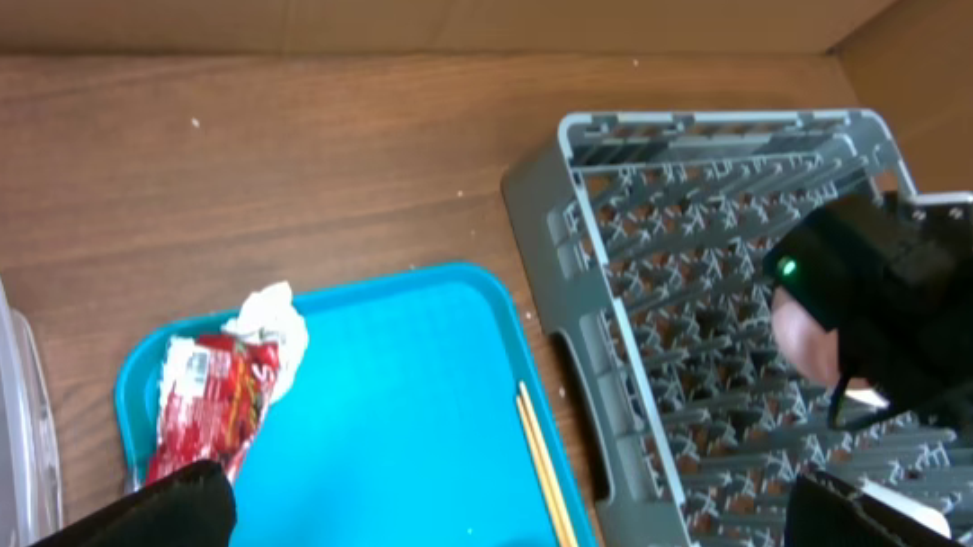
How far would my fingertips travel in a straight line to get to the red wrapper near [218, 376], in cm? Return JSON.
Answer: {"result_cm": 35.6}
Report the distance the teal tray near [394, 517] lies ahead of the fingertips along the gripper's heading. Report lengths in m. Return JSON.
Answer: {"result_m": 0.247}
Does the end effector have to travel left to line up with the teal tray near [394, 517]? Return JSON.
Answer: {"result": true}
